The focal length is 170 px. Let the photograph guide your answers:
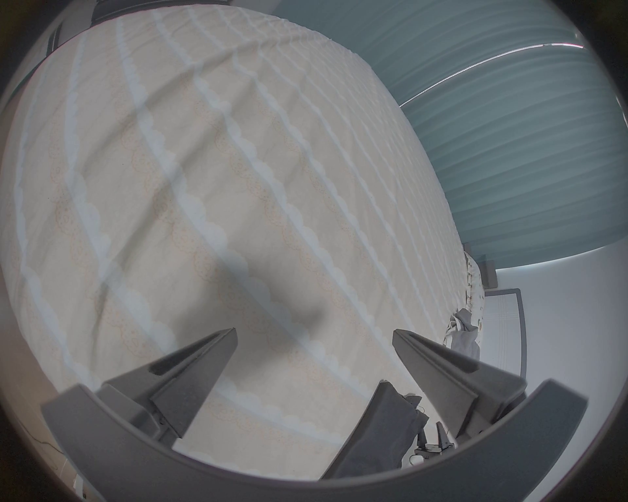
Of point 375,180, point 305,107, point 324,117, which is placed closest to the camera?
point 305,107

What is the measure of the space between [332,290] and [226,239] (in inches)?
4.69

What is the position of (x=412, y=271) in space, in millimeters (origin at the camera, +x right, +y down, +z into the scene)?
(208, 43, 323)

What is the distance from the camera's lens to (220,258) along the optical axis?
0.401 feet

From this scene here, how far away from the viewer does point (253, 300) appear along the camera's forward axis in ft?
0.432

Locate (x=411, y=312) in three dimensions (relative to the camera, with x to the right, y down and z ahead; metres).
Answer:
(0.194, 0.122, 0.296)

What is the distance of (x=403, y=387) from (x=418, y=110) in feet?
5.150

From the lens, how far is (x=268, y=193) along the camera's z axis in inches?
6.11

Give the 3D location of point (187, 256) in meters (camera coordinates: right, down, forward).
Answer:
(-0.091, 0.004, 0.107)

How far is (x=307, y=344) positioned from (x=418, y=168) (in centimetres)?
71.4

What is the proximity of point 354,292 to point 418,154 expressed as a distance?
79.5cm

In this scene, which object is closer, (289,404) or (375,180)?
(289,404)

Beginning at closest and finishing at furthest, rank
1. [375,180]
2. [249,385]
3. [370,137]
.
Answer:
[249,385] → [375,180] → [370,137]

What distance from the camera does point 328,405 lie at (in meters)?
0.153

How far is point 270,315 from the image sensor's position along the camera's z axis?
0.138 meters

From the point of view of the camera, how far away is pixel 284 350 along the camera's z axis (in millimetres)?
139

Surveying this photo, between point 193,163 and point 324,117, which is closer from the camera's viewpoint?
point 193,163

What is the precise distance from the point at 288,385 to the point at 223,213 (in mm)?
164

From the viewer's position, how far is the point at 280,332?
14.0 centimetres

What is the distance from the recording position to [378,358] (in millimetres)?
217

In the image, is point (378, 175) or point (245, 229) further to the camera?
point (378, 175)

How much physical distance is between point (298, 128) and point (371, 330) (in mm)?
288

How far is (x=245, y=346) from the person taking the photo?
0.392 feet
